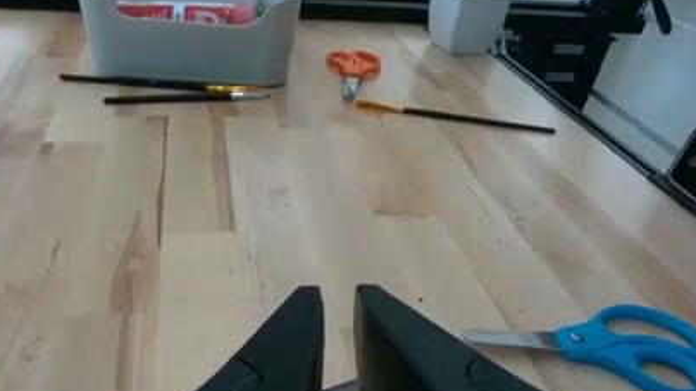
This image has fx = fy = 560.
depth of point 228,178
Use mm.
355 mm

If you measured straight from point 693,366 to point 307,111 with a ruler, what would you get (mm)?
303 mm

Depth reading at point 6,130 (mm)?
371 mm

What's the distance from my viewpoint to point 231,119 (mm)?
425 mm

